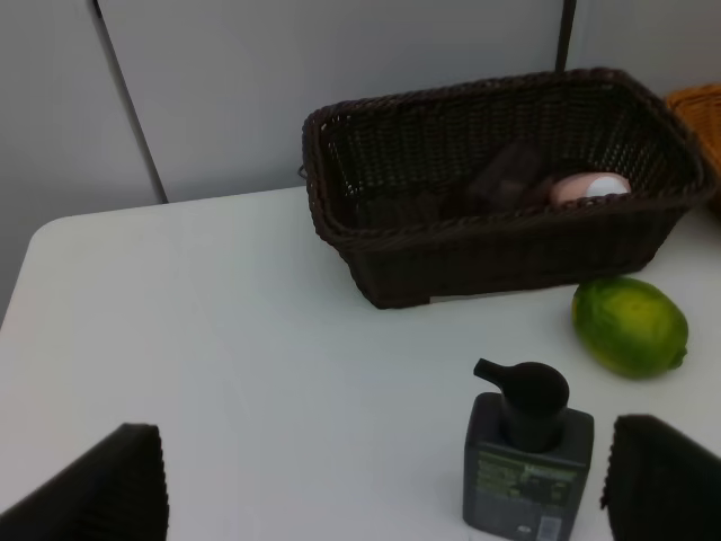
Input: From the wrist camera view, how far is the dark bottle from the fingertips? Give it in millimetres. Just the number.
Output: 241
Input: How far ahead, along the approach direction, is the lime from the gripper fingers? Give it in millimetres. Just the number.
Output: 308
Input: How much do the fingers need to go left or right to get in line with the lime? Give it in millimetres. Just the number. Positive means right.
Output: +177
